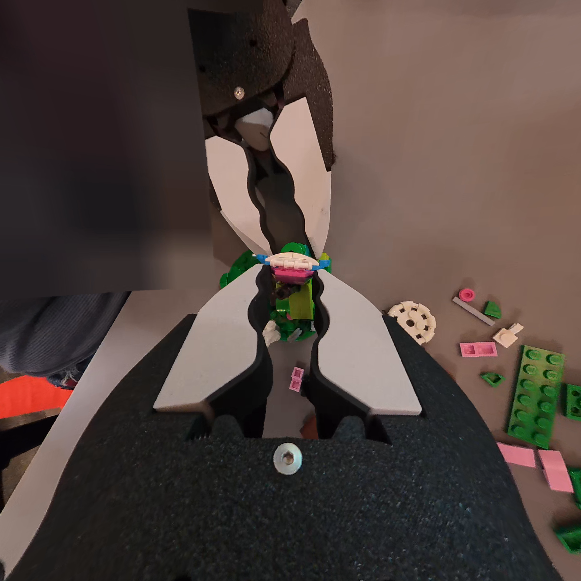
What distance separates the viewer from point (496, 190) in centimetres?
15.2

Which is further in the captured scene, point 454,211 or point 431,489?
point 454,211

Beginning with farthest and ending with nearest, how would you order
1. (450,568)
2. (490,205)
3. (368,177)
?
1. (368,177)
2. (490,205)
3. (450,568)

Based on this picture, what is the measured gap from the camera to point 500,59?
16.4 cm

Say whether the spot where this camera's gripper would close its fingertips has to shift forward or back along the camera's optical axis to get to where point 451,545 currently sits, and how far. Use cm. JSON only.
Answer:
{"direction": "back", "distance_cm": 10.4}

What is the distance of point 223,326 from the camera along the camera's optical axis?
0.087 meters

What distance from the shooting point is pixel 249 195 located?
0.155 m

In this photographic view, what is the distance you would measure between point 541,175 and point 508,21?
11.8 centimetres

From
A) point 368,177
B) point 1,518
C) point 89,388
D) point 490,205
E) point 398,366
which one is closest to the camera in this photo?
point 398,366

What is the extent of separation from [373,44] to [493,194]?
0.169 m

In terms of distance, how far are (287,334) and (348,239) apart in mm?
86

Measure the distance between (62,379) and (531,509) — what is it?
1.860ft

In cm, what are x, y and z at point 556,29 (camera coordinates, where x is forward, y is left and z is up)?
(15.4, -16.8, 16.5)

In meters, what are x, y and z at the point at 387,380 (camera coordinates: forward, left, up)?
(0.069, -0.027, -0.026)

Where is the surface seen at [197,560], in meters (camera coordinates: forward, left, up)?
(0.038, 0.014, -0.042)

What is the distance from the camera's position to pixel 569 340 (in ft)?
0.417

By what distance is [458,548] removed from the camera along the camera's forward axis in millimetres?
39

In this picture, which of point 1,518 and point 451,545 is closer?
point 451,545

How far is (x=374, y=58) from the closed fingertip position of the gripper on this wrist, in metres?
0.208

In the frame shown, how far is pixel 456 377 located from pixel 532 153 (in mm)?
143

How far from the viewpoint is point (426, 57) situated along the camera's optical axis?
18.6 centimetres

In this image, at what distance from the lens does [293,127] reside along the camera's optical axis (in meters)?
0.140

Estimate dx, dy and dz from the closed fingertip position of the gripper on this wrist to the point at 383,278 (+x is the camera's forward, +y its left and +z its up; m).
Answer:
(0.028, -0.065, -0.002)

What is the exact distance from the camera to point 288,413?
182mm

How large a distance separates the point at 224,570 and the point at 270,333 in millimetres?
137

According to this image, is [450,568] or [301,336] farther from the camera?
[301,336]

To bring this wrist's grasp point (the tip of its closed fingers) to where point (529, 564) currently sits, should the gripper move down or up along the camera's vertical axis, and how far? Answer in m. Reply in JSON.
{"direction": "down", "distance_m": 0.055}
